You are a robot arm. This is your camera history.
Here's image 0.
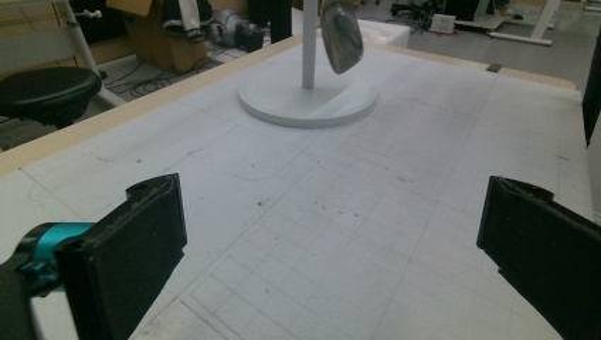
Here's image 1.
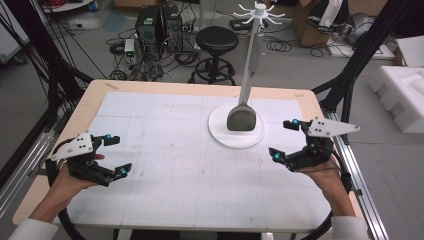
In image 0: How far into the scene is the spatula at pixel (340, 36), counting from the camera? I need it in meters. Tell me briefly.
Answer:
0.380 metres or so.
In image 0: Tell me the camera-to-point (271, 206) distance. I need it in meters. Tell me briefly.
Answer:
Roughly 0.287 metres from the viewpoint.
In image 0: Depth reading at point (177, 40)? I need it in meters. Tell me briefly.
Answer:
About 2.006 metres from the camera.
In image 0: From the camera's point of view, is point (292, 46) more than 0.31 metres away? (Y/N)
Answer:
Y
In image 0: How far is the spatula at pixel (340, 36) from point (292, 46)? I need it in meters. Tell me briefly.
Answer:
Around 0.360 metres, point to point.
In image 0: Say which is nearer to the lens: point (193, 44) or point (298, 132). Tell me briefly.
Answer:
Point (298, 132) is in front.
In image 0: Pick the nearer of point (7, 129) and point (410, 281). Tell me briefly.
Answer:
Point (410, 281).
